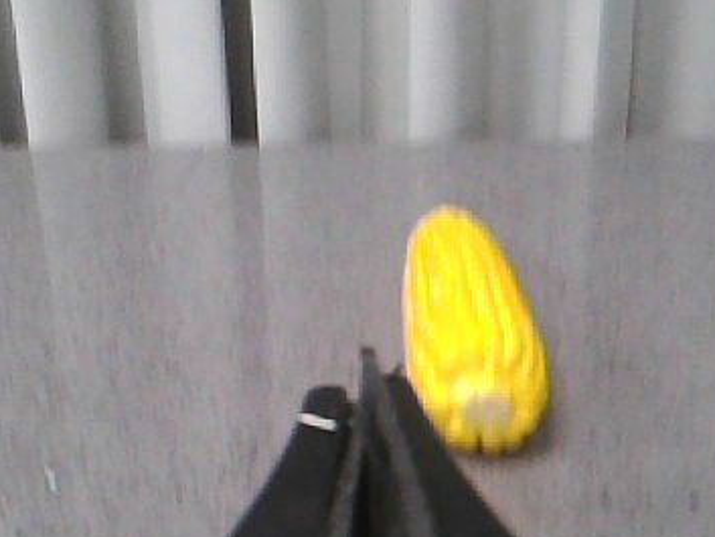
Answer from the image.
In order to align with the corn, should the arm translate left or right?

Right.

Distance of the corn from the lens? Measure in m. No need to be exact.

About 0.35 m.

